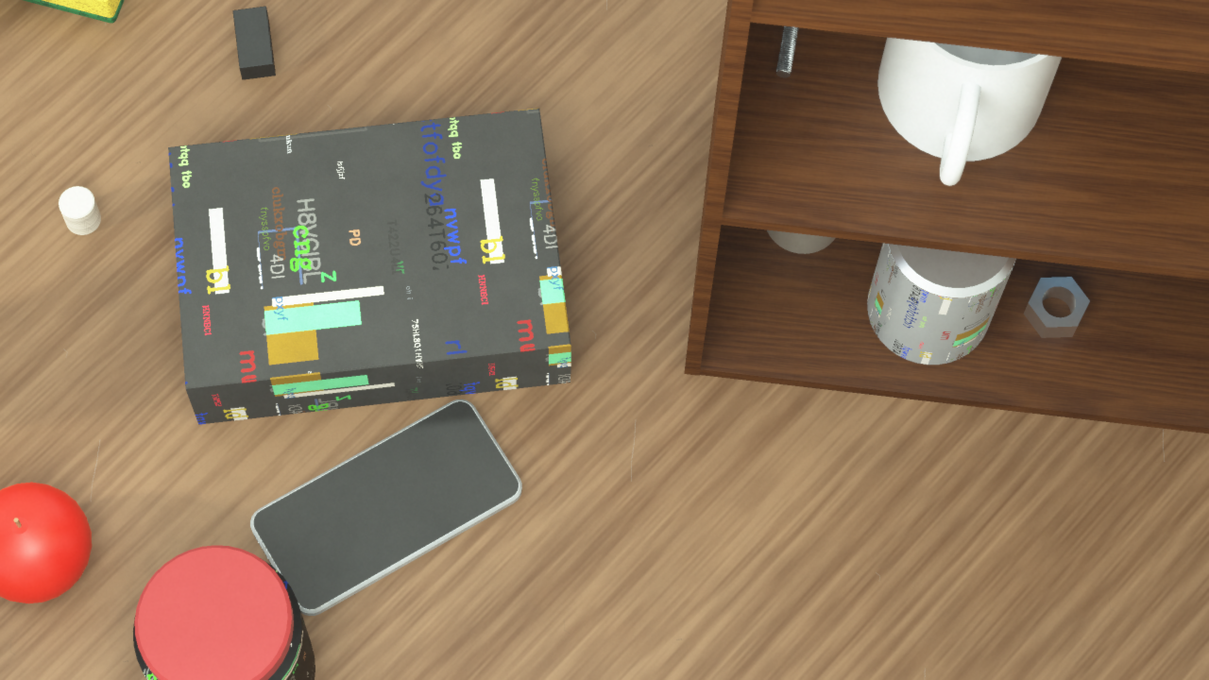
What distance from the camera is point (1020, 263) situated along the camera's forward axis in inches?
61.25

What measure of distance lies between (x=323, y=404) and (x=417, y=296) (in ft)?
0.294

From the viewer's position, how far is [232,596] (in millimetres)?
1361

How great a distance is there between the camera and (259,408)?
150.4 centimetres

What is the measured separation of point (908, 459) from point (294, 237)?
383mm

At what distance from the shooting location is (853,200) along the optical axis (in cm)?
133.3

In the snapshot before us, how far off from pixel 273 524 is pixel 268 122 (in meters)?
0.265

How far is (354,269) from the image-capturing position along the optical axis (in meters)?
1.490

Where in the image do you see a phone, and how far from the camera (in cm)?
(386, 506), 149.1 cm

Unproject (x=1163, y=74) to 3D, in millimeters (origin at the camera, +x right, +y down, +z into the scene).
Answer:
(297, -141, 1364)

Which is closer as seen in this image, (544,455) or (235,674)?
(235,674)

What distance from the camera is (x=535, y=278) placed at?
1491 mm

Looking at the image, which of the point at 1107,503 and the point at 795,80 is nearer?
the point at 795,80

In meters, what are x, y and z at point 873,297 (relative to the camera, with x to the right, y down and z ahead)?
(0.158, -0.025, 1.512)

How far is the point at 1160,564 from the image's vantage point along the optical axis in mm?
1495

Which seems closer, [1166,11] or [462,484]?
[1166,11]

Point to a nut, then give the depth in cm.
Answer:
(1061, 292), 153.9 cm

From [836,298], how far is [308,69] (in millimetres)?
361

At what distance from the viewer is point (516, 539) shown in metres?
1.493
